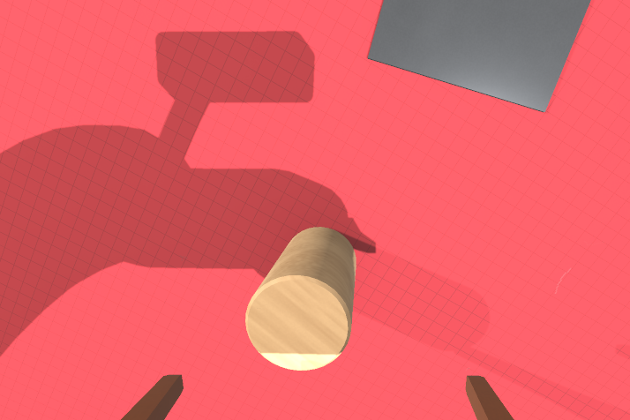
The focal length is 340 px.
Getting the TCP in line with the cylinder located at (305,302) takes 0.9 cm to the left and 1.2 cm up.
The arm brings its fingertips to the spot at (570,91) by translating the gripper 11.9 cm to the right, 9.6 cm up and 9.3 cm forward.
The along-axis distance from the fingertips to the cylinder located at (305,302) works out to 2.8 cm.
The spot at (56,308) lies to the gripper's left.
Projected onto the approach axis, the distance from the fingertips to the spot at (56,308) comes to 10.2 cm.
